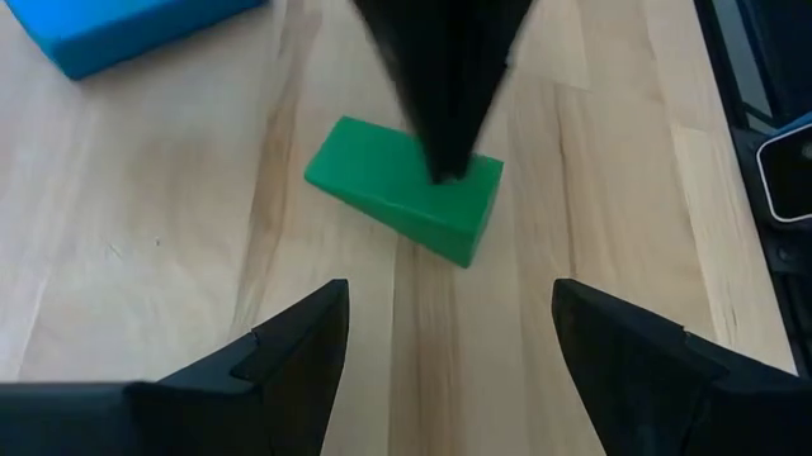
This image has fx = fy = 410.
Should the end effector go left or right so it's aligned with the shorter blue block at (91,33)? left
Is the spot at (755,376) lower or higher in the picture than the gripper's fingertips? lower
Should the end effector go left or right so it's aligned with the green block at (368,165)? left
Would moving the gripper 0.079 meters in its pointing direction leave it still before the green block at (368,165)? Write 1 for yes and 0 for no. 0
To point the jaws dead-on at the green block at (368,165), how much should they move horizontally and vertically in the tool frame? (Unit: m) left by 0.024 and up by 0.029
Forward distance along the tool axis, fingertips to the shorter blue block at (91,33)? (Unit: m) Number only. 0.033
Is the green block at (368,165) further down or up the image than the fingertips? up
